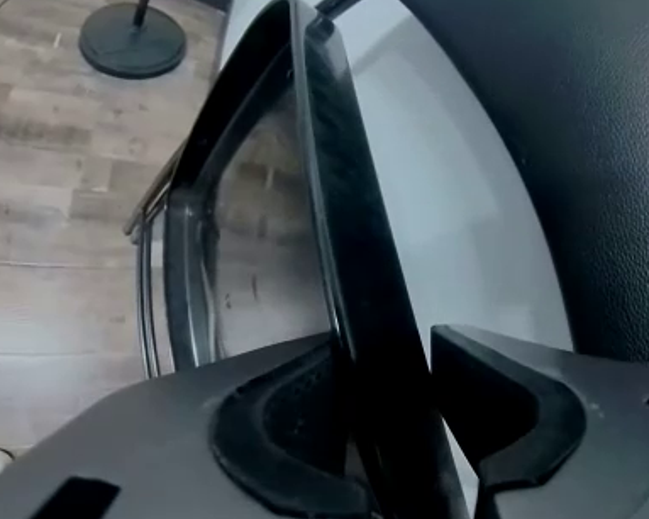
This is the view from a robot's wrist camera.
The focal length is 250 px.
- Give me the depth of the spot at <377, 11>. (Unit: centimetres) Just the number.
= 22.1
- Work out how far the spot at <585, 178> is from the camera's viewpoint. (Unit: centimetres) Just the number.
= 7.5
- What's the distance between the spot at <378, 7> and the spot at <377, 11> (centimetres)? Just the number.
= 0.5
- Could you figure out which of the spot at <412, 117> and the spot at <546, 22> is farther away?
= spot at <412, 117>
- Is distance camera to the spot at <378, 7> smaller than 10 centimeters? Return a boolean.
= false
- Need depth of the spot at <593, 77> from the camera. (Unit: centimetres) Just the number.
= 5.8
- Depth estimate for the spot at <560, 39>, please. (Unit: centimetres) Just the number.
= 6.6
